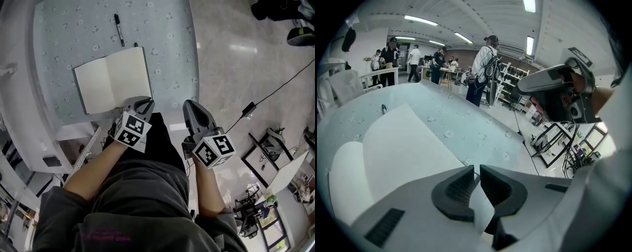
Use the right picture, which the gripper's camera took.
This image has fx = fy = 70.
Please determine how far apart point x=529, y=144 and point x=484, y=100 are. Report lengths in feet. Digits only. 6.7
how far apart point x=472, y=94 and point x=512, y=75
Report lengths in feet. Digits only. 10.2
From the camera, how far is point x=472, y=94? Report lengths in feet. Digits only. 4.4
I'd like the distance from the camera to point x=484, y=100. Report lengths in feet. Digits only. 8.6
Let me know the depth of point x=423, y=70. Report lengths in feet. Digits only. 8.9
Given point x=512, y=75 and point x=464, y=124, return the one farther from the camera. point x=512, y=75
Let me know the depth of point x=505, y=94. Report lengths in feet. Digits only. 11.4
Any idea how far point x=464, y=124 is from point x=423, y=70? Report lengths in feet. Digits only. 15.2
